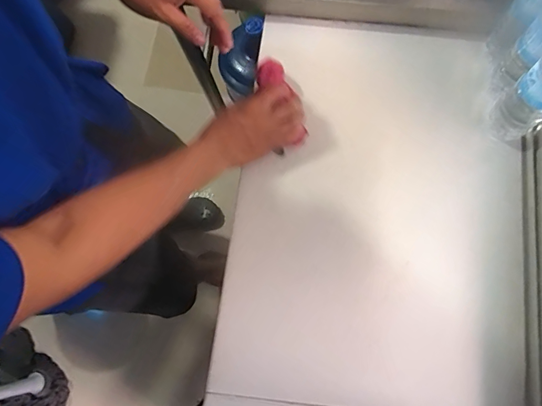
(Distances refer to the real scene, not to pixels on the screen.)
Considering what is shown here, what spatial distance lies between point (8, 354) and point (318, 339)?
1.286 metres

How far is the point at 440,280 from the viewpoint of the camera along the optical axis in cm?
54.0

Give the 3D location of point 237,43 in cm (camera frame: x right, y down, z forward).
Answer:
(-9.0, -43.9, 111.2)

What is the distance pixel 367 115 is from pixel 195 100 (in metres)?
1.150

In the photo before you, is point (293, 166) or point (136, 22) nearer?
point (293, 166)

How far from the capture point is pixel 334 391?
527 millimetres

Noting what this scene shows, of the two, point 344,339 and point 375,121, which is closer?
point 344,339

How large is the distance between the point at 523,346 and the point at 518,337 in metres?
0.015

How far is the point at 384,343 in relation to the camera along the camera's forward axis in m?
0.537

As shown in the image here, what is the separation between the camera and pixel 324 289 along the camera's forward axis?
0.568m

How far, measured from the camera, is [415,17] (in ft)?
2.007

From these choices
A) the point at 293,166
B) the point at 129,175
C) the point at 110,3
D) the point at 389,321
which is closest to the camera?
the point at 129,175

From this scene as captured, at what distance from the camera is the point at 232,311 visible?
0.569m

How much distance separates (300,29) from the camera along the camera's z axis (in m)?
0.655

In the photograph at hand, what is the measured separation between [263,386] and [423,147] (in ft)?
1.382

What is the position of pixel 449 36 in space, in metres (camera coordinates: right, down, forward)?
(0.287, -0.267, 0.621)

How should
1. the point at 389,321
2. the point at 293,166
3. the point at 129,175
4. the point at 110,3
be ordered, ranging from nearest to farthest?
1. the point at 129,175
2. the point at 389,321
3. the point at 293,166
4. the point at 110,3

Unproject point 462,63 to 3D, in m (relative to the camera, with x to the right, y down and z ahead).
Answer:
(0.309, -0.225, 0.620)

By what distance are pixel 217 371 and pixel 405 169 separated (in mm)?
397

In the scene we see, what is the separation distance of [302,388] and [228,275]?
18.4 centimetres

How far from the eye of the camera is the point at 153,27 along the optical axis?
1.578 meters

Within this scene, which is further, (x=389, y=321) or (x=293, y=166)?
(x=293, y=166)

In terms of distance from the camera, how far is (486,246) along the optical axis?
54.7 cm
